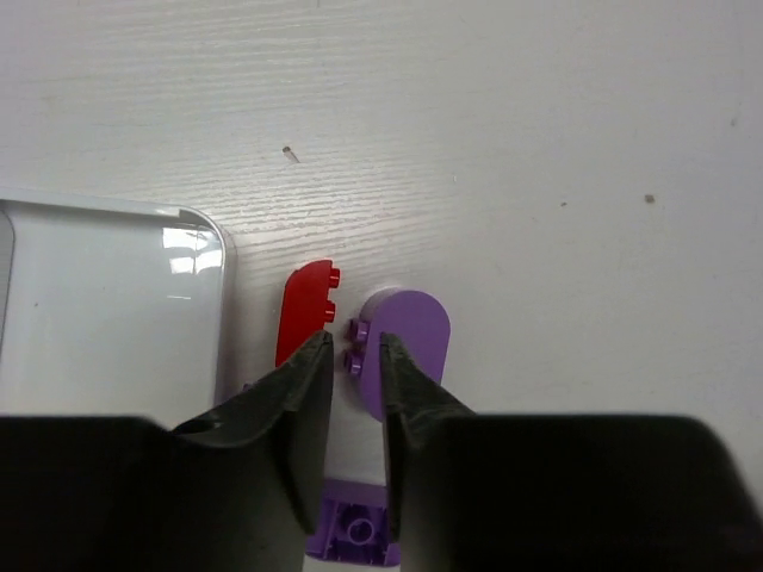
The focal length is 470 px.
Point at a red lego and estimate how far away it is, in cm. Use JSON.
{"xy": [308, 309], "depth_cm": 20.6}
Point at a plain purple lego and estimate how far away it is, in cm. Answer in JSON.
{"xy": [409, 315], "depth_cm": 21.4}
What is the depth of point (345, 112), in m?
0.23
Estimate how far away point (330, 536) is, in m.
0.22
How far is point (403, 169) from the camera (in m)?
0.24
